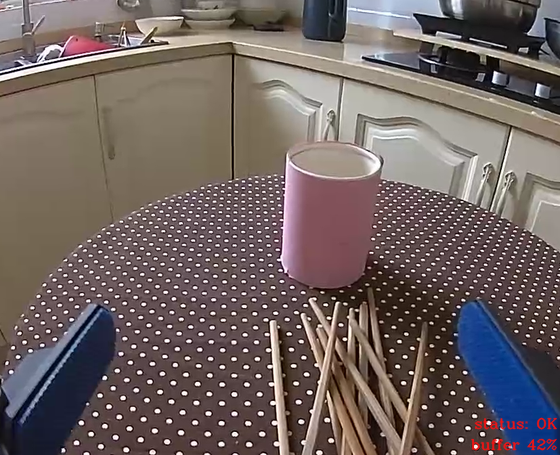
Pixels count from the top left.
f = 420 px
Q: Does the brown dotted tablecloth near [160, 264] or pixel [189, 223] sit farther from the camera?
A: pixel [189, 223]
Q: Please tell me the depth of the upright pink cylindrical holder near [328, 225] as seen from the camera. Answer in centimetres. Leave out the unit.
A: 34.4
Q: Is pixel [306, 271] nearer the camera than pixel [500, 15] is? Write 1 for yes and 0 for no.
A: 1
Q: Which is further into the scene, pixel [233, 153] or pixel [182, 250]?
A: pixel [233, 153]
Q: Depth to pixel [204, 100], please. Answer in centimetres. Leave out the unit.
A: 115.2
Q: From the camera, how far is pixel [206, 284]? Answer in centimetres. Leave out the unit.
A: 37.4
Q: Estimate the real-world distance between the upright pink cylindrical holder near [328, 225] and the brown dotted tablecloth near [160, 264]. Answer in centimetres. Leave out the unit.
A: 16.8
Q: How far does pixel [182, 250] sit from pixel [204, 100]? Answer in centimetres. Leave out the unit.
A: 84.0
